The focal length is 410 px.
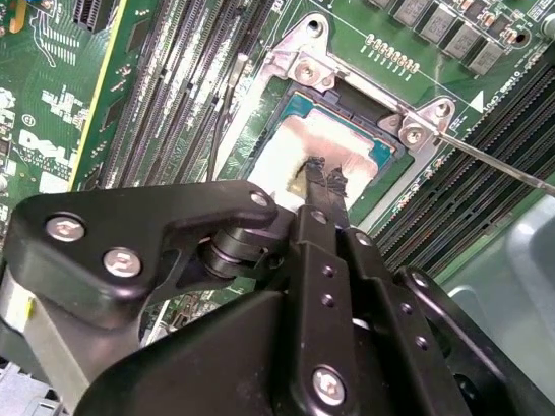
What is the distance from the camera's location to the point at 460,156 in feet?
0.51

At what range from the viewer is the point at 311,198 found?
0.435 feet

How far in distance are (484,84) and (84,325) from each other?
0.15 m

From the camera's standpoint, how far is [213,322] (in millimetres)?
72

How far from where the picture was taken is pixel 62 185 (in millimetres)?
183

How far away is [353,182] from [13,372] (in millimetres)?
236

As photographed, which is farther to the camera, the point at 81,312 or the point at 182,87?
the point at 182,87

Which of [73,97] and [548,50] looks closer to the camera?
[548,50]

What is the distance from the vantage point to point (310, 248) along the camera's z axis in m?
0.10

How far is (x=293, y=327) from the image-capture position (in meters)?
0.07

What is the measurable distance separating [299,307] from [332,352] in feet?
0.04

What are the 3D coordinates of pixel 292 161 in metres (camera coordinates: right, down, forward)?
(0.006, -0.018, 0.158)

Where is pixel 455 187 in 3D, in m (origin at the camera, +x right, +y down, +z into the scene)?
(0.074, -0.008, 0.167)

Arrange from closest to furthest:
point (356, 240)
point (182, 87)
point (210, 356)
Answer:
point (210, 356) < point (356, 240) < point (182, 87)

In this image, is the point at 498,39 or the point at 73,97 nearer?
the point at 498,39

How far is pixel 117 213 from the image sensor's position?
0.08m

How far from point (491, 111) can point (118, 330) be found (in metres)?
0.15

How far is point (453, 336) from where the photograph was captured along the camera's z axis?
0.10 m

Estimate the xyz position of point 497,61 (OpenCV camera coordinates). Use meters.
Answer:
(0.077, -0.051, 0.139)

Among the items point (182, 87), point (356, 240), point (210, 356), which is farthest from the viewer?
point (182, 87)

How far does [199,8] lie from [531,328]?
0.545 ft

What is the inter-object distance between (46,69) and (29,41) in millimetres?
10

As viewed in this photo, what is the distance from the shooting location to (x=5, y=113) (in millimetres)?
164
